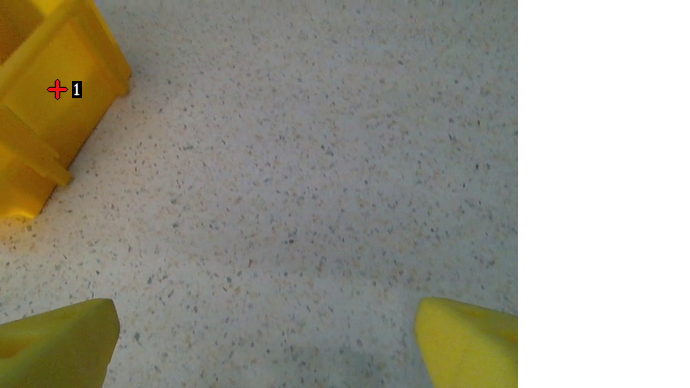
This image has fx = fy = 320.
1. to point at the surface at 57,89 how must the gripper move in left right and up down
0.135 metres left, 0.045 metres up.
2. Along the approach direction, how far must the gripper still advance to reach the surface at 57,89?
0.147 metres.
